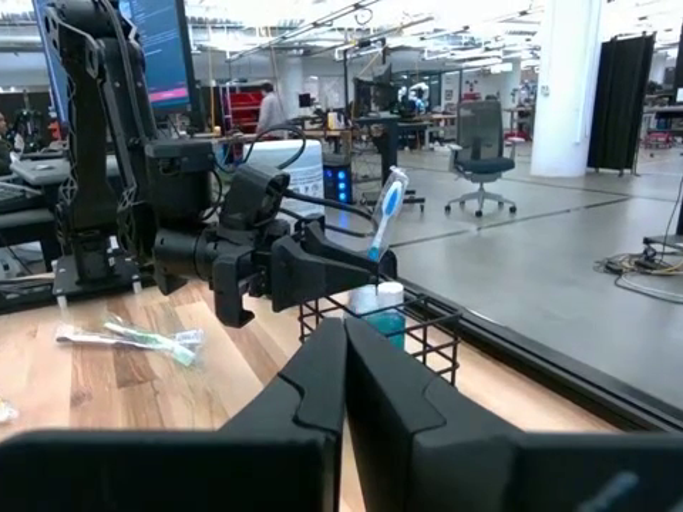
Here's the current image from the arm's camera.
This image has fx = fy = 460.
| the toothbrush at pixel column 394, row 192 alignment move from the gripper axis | 6.6 cm to the right, 2.7 cm down. |
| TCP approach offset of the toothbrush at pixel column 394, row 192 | 27.1 cm. |
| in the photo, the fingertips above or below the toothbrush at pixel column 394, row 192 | Below. |
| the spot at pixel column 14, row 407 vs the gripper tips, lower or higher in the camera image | Lower. |
